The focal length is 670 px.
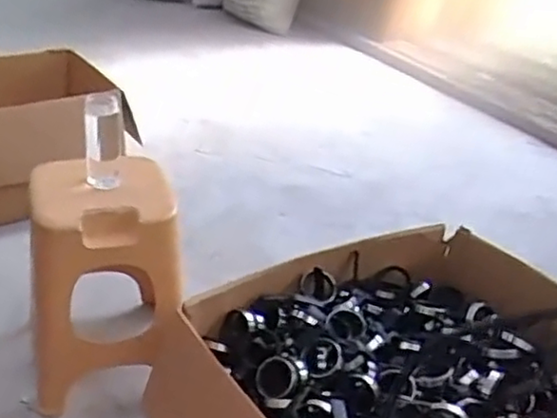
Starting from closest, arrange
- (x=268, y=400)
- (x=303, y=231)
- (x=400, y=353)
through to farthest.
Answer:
(x=268, y=400) < (x=400, y=353) < (x=303, y=231)

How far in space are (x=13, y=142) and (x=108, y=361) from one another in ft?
2.337

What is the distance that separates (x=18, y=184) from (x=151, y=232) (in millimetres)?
759

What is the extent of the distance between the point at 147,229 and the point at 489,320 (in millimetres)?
680

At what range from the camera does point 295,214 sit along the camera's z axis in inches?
96.08

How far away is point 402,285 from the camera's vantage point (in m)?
1.481

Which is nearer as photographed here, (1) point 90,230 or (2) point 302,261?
(1) point 90,230

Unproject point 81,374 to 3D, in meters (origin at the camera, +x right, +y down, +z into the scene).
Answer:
(-0.442, 0.373, 1.451)

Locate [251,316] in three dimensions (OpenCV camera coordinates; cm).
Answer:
(-5.3, 20.6, 127.9)

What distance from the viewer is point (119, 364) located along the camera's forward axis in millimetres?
1463

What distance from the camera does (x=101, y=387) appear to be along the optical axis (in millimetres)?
1474

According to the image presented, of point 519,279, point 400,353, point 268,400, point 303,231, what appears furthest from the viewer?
point 303,231

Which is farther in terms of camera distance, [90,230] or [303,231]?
[303,231]

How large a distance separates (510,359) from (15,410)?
102.3 centimetres

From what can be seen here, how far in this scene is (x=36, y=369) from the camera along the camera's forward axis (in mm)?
1411

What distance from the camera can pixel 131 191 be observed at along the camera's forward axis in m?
1.391

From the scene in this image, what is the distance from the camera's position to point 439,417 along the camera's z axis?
1.084m

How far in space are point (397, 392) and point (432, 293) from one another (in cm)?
35.1

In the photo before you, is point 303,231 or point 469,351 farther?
point 303,231

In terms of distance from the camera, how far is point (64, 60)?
7.419 ft

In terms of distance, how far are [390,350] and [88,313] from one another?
2.965 feet

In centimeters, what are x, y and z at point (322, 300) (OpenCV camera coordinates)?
(8.5, 18.4, 136.3)

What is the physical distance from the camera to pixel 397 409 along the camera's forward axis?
1096mm
